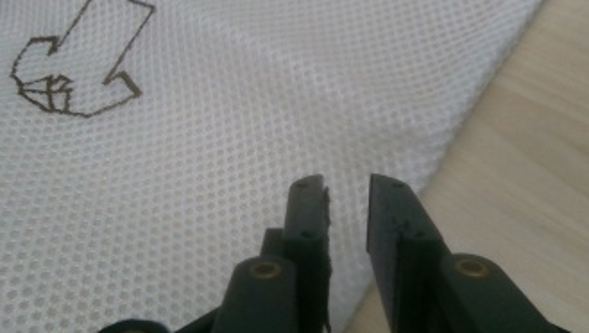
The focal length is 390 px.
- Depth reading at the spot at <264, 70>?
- 16.7 centimeters
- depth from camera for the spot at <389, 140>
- 14.6 centimeters
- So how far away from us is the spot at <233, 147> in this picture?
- 15.8 centimeters
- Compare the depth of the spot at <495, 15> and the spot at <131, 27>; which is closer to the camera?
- the spot at <495, 15>
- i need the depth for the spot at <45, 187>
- 16.3 centimeters
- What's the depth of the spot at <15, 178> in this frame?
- 16.6 centimeters
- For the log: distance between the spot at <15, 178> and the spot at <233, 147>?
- 9.3 centimeters
